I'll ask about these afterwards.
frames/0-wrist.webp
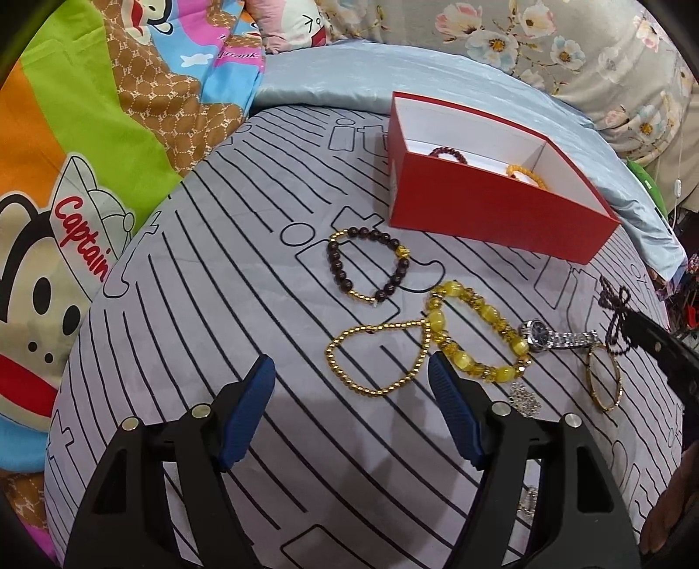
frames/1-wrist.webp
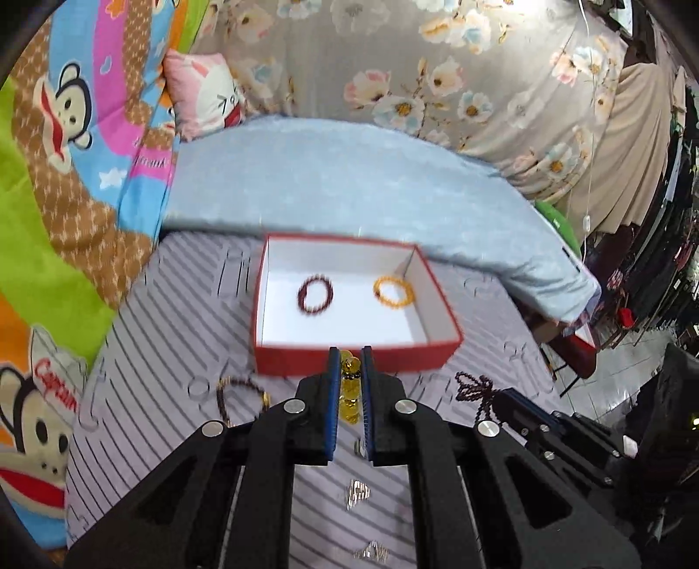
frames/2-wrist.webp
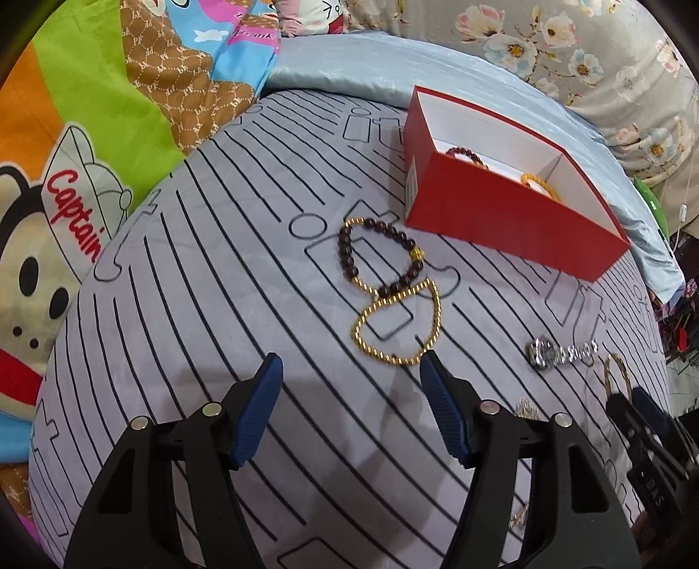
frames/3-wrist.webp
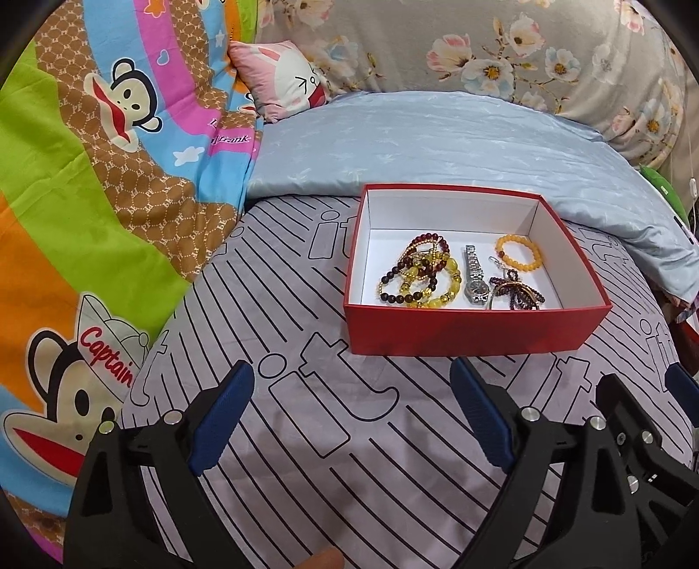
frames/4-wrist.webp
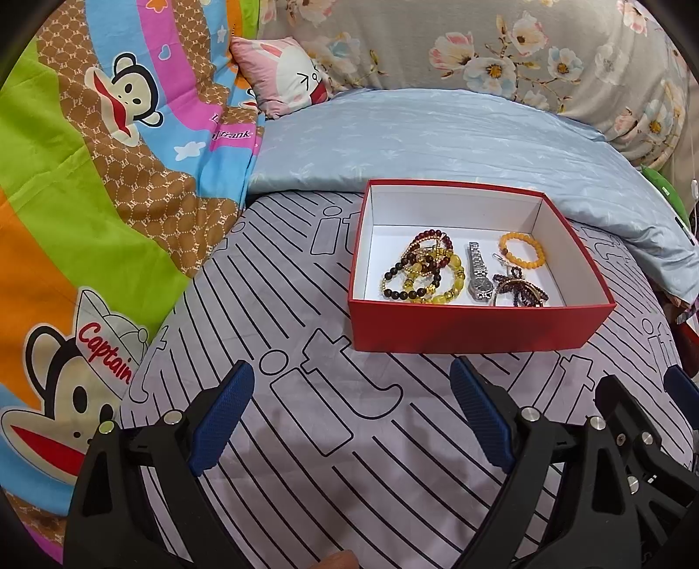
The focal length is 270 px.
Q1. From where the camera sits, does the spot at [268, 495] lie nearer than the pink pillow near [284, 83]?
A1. yes

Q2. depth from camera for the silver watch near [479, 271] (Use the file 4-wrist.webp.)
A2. 25 centimeters

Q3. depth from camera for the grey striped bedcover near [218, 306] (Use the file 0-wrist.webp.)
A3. 16 centimeters

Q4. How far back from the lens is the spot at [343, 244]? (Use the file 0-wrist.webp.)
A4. 19 centimeters

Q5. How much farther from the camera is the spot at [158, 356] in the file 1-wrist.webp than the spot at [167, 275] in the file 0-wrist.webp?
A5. 9 centimeters

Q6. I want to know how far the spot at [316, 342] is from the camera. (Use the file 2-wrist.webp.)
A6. 14 centimeters

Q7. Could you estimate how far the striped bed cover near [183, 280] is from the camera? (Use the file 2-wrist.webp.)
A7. 14 centimeters

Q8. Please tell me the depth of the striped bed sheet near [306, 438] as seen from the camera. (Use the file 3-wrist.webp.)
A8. 18 centimeters

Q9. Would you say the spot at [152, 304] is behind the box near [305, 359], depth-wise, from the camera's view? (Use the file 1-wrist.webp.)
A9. yes

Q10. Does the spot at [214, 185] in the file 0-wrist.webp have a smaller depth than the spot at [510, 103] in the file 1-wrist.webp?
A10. yes

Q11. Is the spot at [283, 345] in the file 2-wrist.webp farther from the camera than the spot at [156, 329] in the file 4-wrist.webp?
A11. no

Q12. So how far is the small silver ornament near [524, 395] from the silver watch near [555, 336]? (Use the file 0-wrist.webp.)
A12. 6 centimeters

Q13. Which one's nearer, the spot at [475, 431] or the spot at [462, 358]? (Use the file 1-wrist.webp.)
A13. the spot at [475, 431]

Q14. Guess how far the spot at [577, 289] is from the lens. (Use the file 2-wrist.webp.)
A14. 19 centimeters

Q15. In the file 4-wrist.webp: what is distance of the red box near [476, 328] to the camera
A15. 17 centimeters

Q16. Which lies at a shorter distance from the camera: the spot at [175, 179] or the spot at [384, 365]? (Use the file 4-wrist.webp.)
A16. the spot at [384, 365]

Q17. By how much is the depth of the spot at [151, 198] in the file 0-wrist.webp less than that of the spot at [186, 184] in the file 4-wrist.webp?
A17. 15 centimeters

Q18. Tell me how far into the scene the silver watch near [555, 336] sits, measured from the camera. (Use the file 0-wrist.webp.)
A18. 16 centimeters

